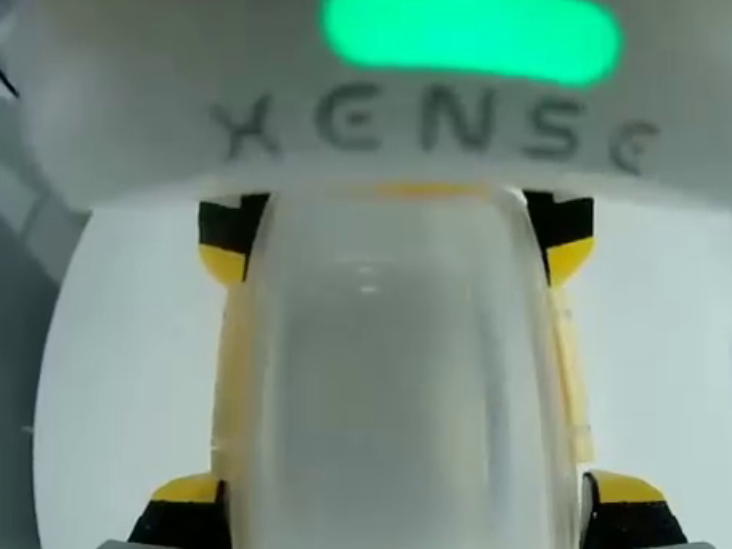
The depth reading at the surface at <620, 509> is 6.7 cm.
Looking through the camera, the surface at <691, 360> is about 17.1 cm away.
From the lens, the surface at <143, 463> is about 14.0 cm away.
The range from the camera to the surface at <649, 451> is 14.0 cm.
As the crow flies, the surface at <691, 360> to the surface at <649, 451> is 9.5 cm.
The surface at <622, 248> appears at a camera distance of 21.9 cm.
